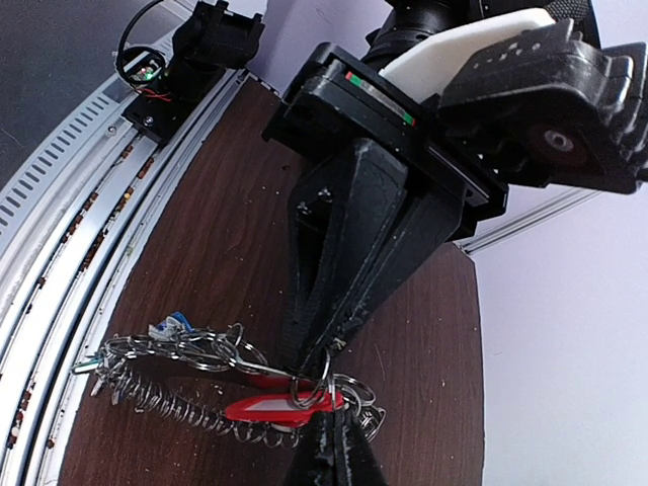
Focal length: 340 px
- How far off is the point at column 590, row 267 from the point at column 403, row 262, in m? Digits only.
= 0.732
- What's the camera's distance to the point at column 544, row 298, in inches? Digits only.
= 25.9
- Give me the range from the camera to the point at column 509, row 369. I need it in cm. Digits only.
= 63.6
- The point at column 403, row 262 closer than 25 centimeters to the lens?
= yep
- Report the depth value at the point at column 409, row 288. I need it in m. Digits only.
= 0.593
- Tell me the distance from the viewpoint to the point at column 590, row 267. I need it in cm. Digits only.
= 59.7
